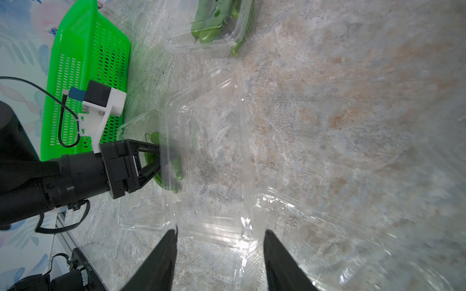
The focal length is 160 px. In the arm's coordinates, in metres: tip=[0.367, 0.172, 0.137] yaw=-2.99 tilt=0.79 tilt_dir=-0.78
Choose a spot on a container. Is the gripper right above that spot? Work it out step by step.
Container: at (211, 25)
Where the gripper would land: (276, 203)
Error right in the picture ≈ -0.067 m
Error up in the picture ≈ 0.219 m
Picture right, in the arm's axes = (cos(yaw), sin(yaw)) = (cos(-2.99), sin(-2.99)) = (-0.989, -0.151)
Picture up, in the arm's axes = (-sin(yaw), cos(yaw)) = (0.151, -0.989)
Move = error right × picture right + error up × picture up = -0.067 × (-0.989, -0.151) + 0.219 × (0.151, -0.989) = (0.099, -0.206) m
Goal = tip + move = (0.367, 0.172) + (0.099, -0.206) = (0.466, -0.034) m
Distance to move = √(0.099² + (-0.206)²) = 0.229 m
Lined up (within 0.02 m)? 0.229 ≥ 0.02, so no
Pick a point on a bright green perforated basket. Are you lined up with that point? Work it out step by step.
Bright green perforated basket: at (91, 46)
Where the gripper would land: (276, 203)
Error right in the picture ≈ -0.325 m
Error up in the picture ≈ 0.261 m
Picture right, in the arm's axes = (cos(yaw), sin(yaw)) = (cos(-2.99), sin(-2.99)) = (-0.989, -0.151)
Picture up, in the arm's axes = (-sin(yaw), cos(yaw)) = (0.151, -0.989)
Move = error right × picture right + error up × picture up = -0.325 × (-0.989, -0.151) + 0.261 × (0.151, -0.989) = (0.361, -0.209) m
Goal = tip + move = (0.367, 0.172) + (0.361, -0.209) = (0.728, -0.037) m
Distance to move = √(0.361² + (-0.209)²) = 0.417 m
Lined up (within 0.02 m)? 0.417 ≥ 0.02, so no
